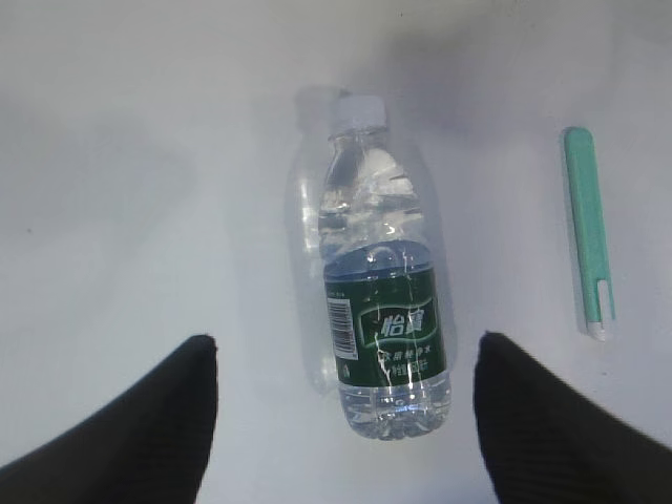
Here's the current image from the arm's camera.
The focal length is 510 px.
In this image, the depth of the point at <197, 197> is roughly 0.305 m.
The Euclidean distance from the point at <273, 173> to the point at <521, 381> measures 0.233 m.
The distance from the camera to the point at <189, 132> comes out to 0.304 m.
